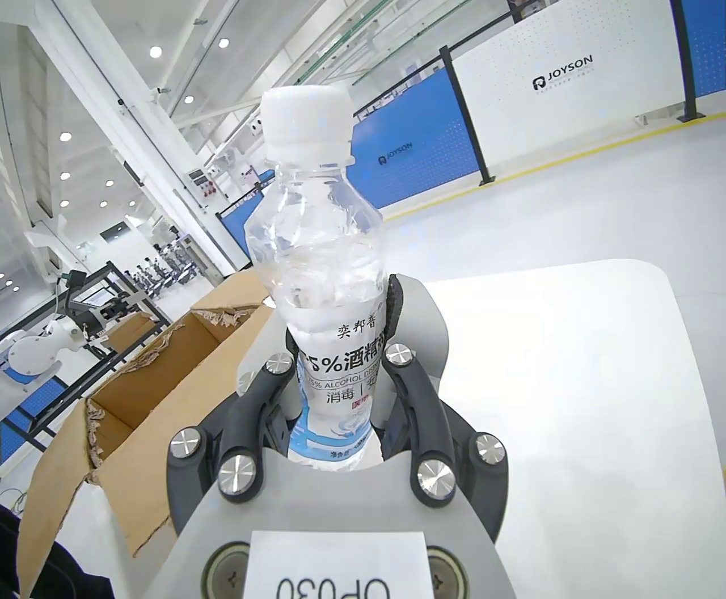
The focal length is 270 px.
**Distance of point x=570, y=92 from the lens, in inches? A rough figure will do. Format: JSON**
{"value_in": 74}

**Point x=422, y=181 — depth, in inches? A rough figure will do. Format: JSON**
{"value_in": 113}

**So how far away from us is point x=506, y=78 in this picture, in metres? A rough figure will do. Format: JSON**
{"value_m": 2.03}

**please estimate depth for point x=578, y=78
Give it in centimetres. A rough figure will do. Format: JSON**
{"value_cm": 181}

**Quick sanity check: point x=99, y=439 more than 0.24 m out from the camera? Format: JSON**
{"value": true}

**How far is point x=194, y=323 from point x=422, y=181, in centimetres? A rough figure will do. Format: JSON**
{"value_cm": 283}

